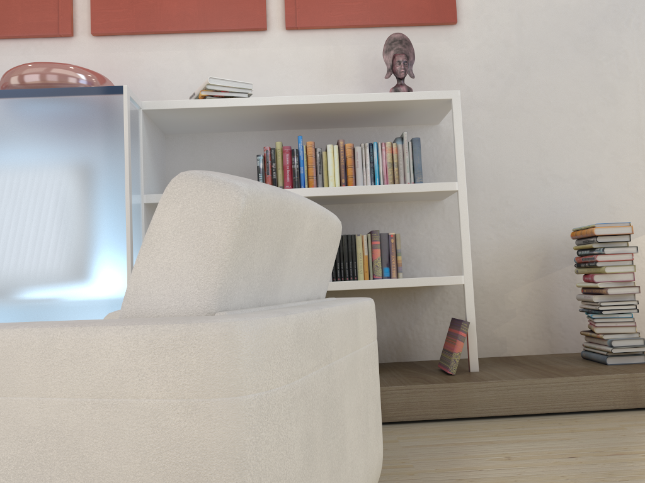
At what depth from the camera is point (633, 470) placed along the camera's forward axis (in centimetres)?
173

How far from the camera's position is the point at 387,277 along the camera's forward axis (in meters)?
2.78

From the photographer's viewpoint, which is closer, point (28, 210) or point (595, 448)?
point (595, 448)

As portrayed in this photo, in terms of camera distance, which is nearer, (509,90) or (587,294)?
(587,294)

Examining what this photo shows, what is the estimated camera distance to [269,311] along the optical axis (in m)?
0.96

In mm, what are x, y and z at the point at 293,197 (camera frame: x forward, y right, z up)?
(1181, -62, 94)

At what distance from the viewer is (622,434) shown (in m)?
2.11

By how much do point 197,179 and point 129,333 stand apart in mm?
294

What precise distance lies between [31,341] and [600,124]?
10.8ft

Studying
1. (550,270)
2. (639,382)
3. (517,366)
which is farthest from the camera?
(550,270)

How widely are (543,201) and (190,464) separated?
9.48ft

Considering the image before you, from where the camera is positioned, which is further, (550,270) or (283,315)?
(550,270)

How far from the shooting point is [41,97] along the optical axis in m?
2.51

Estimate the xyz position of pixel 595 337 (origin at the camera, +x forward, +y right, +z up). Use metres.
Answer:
(2.83, 1.38, -0.49)

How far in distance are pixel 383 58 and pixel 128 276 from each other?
1.74 m

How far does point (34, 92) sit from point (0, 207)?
54 centimetres

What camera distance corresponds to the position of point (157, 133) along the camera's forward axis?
303 cm

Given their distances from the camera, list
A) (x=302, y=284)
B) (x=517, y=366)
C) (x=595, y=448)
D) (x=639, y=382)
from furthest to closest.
(x=517, y=366)
(x=639, y=382)
(x=595, y=448)
(x=302, y=284)

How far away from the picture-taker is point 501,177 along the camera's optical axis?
324 centimetres

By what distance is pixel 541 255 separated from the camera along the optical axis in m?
3.21

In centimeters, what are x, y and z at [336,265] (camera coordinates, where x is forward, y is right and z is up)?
(277, 7, -12)

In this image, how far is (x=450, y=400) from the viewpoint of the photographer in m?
2.43

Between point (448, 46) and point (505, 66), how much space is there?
353 mm
